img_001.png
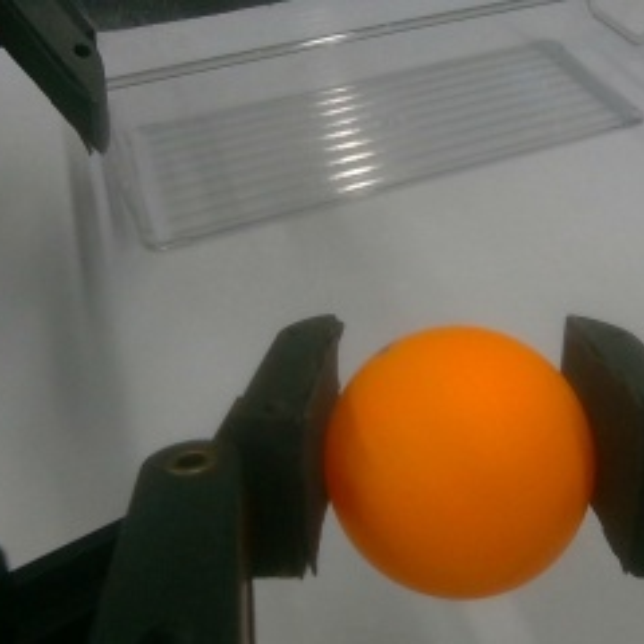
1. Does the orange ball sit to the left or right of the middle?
Right.
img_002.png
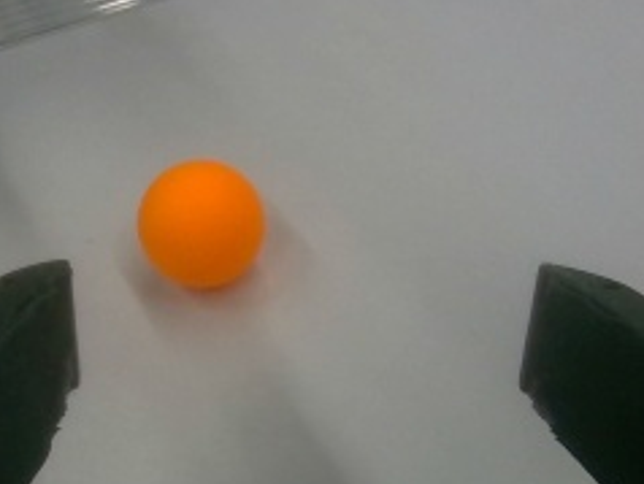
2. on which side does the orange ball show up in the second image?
Left.
